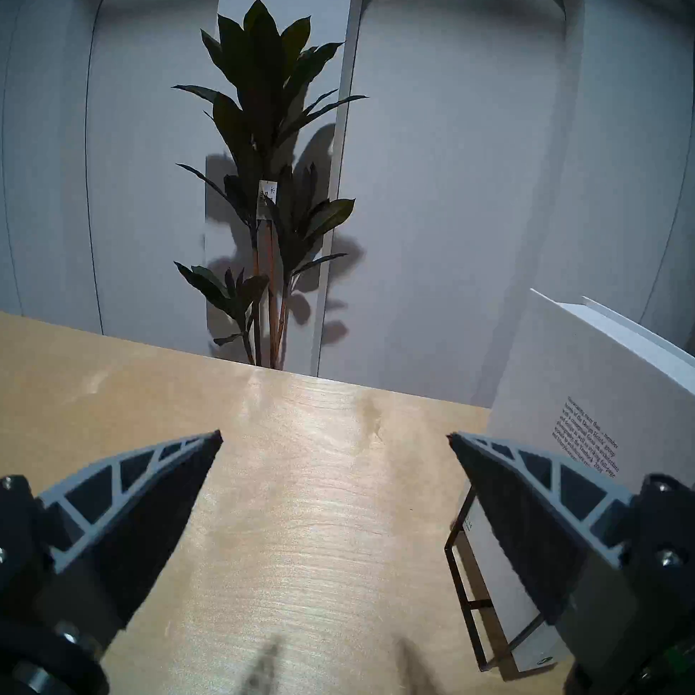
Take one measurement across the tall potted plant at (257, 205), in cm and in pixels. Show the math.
Actual size: about 101.6 cm
Edges: (243, 343), (276, 26)
Apparent size = sqrt((276 - 243)^2 + (343 - 26)^2) = 319 px
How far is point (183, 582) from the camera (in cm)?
25.9
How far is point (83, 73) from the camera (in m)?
1.29
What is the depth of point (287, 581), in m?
0.28
